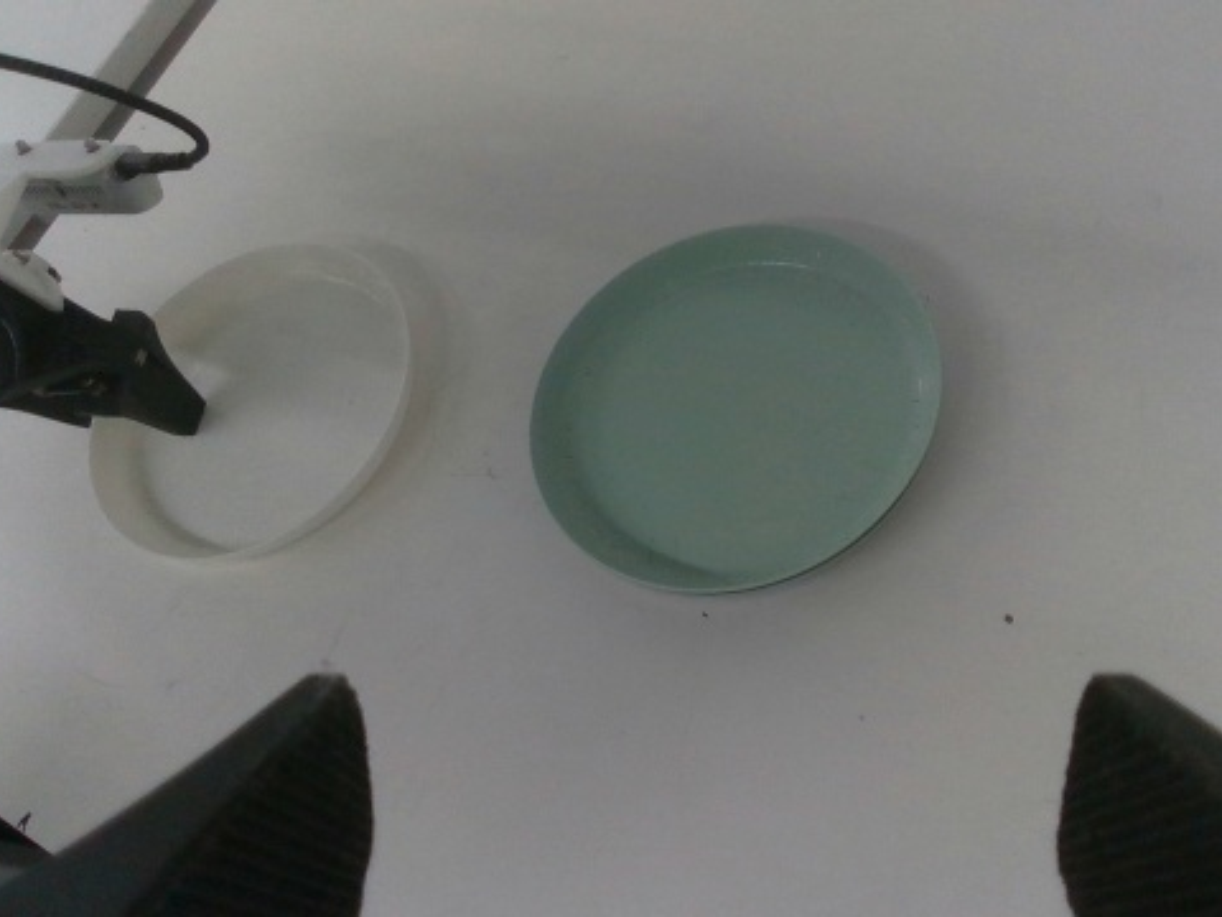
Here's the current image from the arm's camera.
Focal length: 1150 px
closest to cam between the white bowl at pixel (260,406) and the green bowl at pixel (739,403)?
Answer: green bowl
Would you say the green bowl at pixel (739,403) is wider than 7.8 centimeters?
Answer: Yep.
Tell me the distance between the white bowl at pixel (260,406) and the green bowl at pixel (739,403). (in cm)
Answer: 26.5
